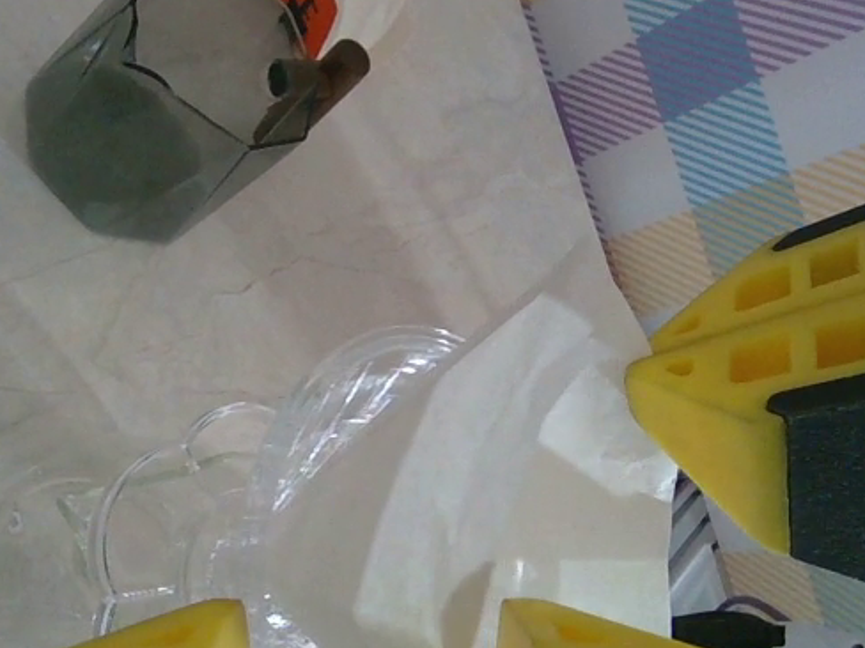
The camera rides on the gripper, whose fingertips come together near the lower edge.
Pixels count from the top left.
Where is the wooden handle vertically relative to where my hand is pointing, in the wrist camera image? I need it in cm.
Up: 5.7 centimetres
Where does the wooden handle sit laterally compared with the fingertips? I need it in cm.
Left: 1.3 centimetres
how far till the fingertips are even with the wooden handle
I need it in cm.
27.3 centimetres
